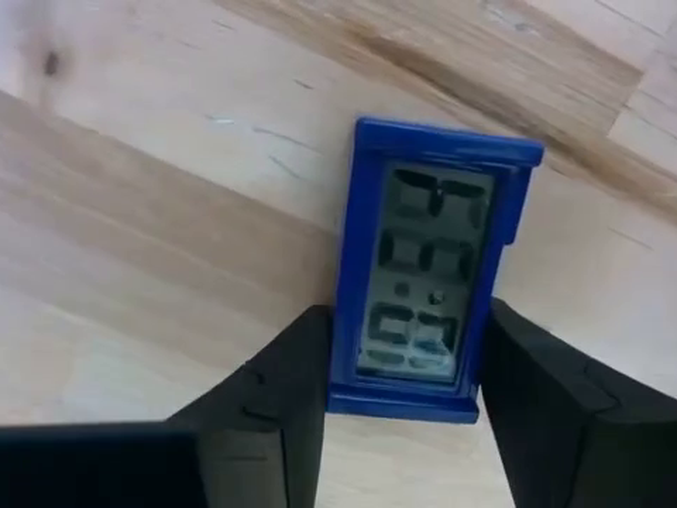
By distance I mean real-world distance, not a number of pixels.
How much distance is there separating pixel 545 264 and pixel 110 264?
0.316ft

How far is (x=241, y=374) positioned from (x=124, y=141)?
5.5 centimetres

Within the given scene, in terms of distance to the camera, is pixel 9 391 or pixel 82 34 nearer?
pixel 82 34

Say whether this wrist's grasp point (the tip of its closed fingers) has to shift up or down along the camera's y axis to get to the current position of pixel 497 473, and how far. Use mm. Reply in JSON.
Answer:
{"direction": "down", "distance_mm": 41}

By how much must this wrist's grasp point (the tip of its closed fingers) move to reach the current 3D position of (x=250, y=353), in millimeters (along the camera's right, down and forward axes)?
(-38, 6, 2)

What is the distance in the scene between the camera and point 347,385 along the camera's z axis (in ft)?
0.329

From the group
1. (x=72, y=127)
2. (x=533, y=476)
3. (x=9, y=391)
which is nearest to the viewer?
(x=533, y=476)

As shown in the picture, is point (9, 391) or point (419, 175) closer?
point (419, 175)

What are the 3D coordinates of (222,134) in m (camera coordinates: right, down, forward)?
(-0.023, -0.024, 0.094)

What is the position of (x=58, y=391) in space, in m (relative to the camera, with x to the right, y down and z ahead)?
(-0.068, 0.034, 0.116)

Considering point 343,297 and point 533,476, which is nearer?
point 533,476

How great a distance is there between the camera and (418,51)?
8.7 cm

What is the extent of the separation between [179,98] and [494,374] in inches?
3.22

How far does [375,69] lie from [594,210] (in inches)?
2.17

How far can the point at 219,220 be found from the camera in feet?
0.328

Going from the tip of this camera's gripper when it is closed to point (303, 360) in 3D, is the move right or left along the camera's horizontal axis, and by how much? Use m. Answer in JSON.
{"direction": "left", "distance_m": 0.023}

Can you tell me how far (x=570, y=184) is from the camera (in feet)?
0.308

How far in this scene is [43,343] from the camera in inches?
4.40

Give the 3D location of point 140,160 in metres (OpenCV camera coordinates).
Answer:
(-0.040, -0.019, 0.096)

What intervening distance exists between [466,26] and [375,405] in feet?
0.257

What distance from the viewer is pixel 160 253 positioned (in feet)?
0.338

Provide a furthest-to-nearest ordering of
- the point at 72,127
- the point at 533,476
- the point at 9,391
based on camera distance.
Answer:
the point at 9,391
the point at 72,127
the point at 533,476

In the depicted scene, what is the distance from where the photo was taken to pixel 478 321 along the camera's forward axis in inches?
3.66

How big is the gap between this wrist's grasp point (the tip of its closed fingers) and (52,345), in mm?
84

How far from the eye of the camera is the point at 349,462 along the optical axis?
12.0 centimetres

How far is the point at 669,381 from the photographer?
109 millimetres

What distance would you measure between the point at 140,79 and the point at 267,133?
26mm
